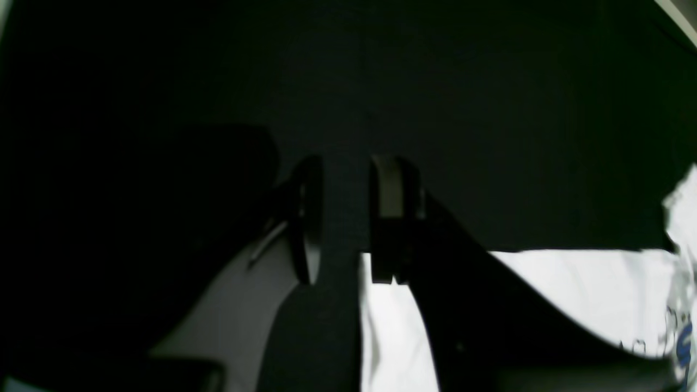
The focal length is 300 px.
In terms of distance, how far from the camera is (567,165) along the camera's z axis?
300mm

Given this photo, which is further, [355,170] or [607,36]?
[607,36]

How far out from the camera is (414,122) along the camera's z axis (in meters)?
0.237

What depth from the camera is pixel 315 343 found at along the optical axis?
0.606 ft

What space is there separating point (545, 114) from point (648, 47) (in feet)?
0.848

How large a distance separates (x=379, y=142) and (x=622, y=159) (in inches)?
12.26

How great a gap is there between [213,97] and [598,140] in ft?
1.260

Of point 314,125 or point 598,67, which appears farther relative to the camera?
point 598,67

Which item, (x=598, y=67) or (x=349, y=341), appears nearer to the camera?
(x=349, y=341)

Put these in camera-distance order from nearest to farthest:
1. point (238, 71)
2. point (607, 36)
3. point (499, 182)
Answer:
point (238, 71)
point (499, 182)
point (607, 36)

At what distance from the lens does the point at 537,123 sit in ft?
0.953

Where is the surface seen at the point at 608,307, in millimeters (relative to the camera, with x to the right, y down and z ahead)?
(255, 109, 293)

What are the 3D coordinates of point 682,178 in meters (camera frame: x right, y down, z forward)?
(0.429, -0.027, 0.379)

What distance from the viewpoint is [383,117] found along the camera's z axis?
0.227 m

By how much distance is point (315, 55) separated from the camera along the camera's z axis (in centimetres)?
21.1

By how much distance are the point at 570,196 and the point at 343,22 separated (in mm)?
270

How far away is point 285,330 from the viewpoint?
180 millimetres

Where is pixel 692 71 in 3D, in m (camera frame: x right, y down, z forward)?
(0.517, -0.195, 0.438)

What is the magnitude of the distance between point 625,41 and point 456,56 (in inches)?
11.48

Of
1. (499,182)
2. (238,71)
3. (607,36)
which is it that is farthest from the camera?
(607,36)

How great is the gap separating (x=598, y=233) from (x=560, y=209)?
6.0 cm

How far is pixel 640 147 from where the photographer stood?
353 mm

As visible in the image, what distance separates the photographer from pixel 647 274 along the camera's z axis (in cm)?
32.5
